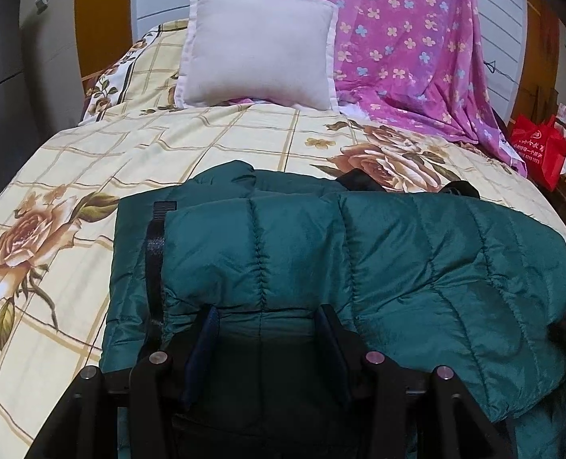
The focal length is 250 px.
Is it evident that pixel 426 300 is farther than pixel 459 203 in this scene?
No

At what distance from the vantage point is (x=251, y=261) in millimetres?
107

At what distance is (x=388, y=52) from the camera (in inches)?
23.94

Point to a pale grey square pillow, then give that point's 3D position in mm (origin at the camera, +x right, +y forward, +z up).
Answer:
[260,46], at (-45, 466, 437)

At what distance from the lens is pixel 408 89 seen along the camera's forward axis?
0.655 m

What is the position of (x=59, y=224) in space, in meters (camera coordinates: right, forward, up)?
(-0.261, 0.200, 0.012)

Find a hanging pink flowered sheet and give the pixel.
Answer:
(408,51)

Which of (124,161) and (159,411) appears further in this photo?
(124,161)

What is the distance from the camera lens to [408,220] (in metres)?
0.125

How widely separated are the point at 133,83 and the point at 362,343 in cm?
82.7

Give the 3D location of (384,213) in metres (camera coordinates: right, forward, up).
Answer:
(0.054, 0.124, 0.009)

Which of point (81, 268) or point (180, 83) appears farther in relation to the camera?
point (180, 83)

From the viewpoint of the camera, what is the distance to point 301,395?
81mm

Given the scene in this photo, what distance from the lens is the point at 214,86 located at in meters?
0.501

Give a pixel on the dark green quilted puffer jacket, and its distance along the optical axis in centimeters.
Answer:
(408, 259), 11.6 centimeters

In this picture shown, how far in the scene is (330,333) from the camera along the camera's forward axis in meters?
0.085

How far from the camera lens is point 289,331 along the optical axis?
100 mm

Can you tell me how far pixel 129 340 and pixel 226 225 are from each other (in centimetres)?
7.4

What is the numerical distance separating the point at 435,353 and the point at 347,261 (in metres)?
0.066

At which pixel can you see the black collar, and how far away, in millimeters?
(360, 178), 224 millimeters

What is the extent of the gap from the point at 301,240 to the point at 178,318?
0.219 ft
